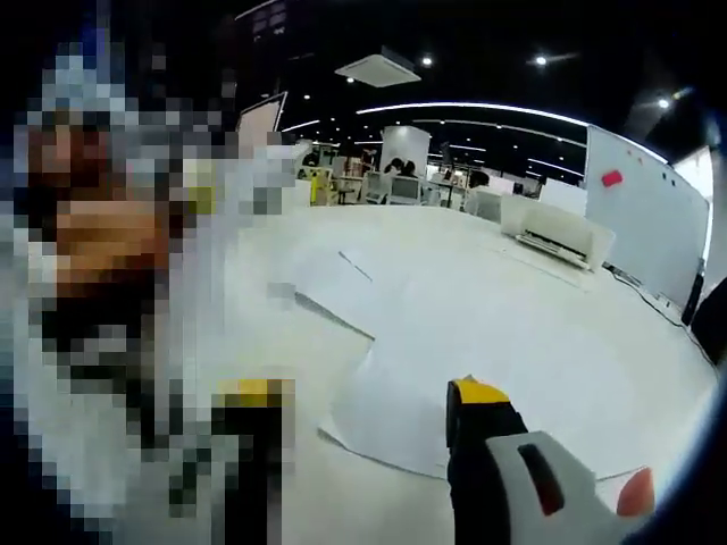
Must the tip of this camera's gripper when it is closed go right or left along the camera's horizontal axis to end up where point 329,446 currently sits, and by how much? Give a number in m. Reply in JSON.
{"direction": "left", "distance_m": 0.028}

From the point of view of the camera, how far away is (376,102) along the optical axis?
13.701 feet

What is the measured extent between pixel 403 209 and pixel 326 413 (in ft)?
2.727

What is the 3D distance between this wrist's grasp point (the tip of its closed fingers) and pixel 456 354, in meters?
0.065

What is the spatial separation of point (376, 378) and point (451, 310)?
0.385ft

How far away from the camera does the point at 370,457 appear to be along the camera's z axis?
8.7 cm

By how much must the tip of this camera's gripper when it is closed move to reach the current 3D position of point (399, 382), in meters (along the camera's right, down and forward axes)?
(0.010, 0.010, 0.007)

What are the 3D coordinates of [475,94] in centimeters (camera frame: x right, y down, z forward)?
(197.4, -322.3, 300.4)

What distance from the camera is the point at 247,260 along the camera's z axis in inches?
10.78

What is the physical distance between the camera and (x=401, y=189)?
3106 millimetres

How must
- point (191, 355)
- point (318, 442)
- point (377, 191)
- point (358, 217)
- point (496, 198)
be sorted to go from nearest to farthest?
1. point (318, 442)
2. point (191, 355)
3. point (358, 217)
4. point (496, 198)
5. point (377, 191)

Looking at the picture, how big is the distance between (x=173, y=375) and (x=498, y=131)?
6474 mm

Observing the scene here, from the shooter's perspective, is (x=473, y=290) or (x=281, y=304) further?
(x=473, y=290)

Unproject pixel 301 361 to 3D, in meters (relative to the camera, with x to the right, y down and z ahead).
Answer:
(-0.040, 0.055, 0.141)

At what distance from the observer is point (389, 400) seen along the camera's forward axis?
12.1 cm

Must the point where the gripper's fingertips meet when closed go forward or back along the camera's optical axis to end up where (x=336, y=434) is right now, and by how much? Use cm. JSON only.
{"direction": "back", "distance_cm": 3.0}

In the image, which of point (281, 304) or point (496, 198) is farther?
point (496, 198)

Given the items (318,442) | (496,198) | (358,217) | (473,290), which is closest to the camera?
(318,442)

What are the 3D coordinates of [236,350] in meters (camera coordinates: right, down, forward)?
(-0.086, 0.051, 0.139)

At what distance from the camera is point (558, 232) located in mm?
579

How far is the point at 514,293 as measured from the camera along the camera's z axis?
0.274m

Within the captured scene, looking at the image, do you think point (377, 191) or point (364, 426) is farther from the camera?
point (377, 191)

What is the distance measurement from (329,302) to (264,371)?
0.094 m

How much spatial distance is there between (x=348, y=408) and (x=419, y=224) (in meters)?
0.556

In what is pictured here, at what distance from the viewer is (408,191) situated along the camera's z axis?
308.3cm

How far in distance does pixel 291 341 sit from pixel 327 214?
1.602 ft

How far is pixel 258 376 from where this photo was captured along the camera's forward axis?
123 millimetres
